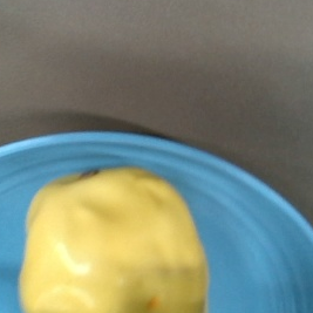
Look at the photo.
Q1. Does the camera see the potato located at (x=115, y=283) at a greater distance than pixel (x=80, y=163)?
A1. no

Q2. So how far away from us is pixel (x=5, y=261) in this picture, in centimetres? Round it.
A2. 18 cm

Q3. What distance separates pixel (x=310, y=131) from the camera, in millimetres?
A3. 178 mm

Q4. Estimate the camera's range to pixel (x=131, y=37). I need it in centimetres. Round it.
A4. 17 cm

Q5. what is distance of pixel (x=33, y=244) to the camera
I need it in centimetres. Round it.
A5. 13 cm

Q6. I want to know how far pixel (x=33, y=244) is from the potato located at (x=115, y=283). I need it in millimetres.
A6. 27 mm

